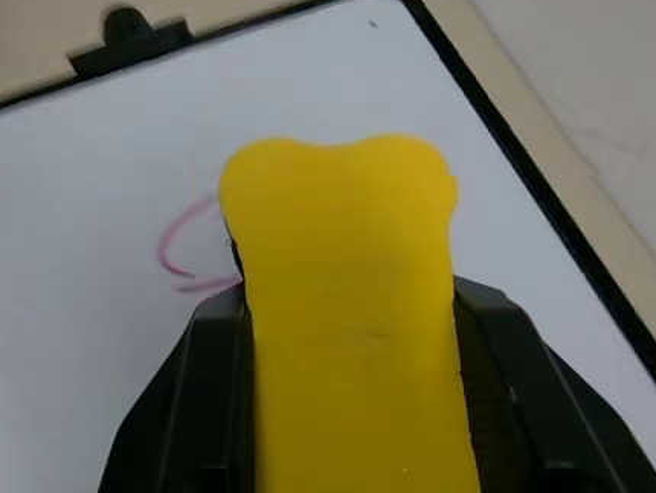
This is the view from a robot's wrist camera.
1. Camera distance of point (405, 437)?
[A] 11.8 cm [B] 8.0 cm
[B]
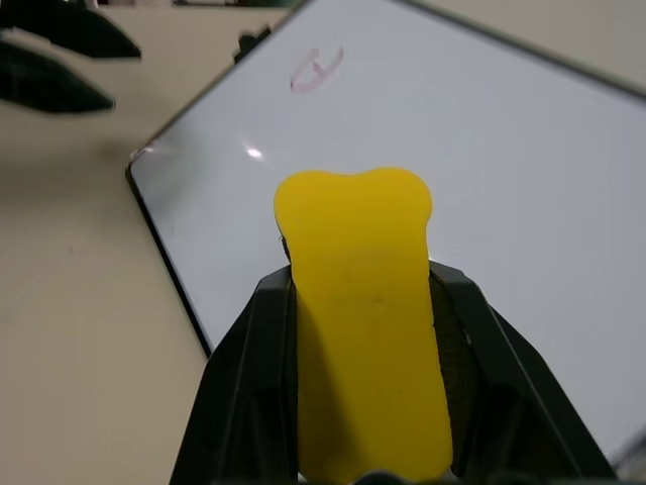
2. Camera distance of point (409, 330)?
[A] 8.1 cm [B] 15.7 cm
[A]
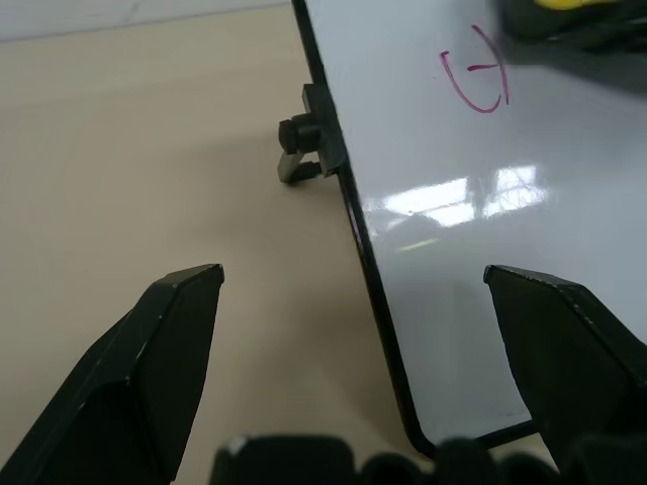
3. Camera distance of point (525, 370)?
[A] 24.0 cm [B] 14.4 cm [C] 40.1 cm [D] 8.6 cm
[D]
